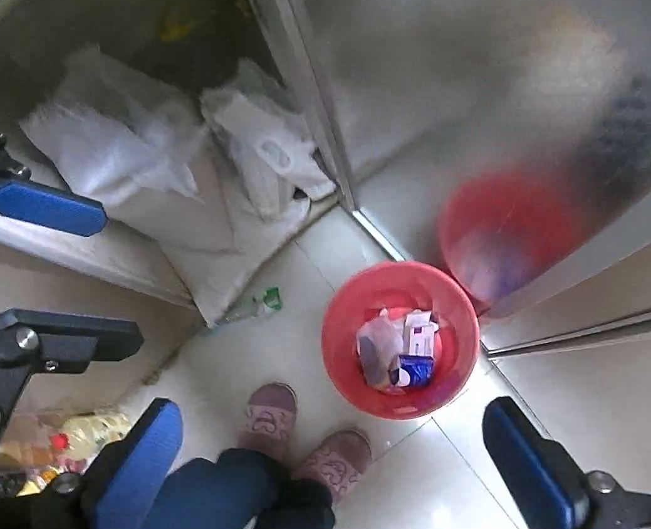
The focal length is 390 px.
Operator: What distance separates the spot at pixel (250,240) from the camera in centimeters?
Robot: 67.7 centimetres
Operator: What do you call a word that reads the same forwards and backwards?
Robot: It's called a palindrome, and "level" is one example.
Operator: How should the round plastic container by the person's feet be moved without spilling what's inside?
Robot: Hold it by opposite sides of the rim and keep it upright as you lift.
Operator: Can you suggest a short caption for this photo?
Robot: Looking down at a red bucket and pink shoes
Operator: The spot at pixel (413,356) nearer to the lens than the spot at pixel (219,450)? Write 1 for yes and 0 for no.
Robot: 1
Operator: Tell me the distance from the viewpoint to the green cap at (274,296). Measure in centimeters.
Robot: 78.2 centimetres
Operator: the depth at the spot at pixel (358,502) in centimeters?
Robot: 67.2 centimetres
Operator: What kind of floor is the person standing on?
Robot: A pale tiled floor
